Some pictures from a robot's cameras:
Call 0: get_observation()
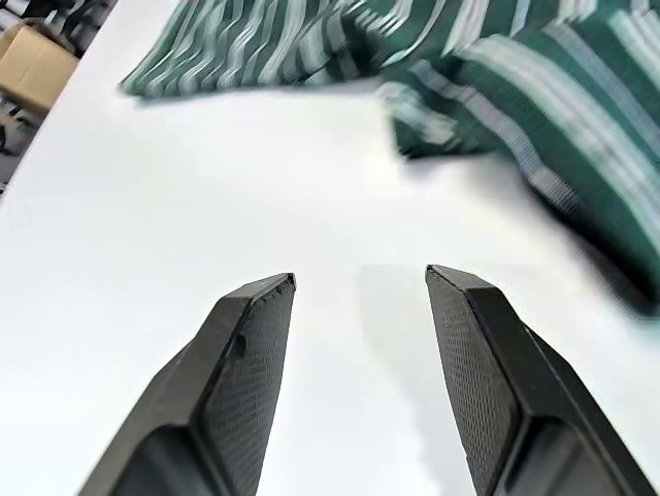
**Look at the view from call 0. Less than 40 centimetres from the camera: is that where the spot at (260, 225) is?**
Yes

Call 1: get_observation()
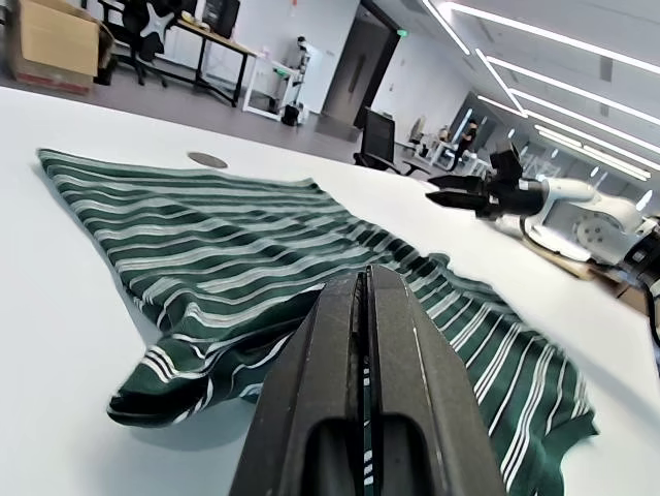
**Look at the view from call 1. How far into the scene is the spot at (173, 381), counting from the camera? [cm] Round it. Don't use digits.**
Twelve centimetres

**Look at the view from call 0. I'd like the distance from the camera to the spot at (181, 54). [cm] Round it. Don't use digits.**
Thirty-one centimetres

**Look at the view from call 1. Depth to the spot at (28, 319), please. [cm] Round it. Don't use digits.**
Seventeen centimetres

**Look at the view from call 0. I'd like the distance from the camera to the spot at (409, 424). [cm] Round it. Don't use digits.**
Twelve centimetres

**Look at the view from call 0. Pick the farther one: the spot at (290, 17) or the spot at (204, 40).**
The spot at (204, 40)

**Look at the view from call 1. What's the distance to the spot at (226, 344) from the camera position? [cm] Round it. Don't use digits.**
Fourteen centimetres

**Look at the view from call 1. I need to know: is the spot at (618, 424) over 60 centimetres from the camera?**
No

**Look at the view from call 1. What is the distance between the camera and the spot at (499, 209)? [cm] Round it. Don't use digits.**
Forty-two centimetres

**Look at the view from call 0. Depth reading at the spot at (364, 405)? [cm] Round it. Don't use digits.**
Thirteen centimetres

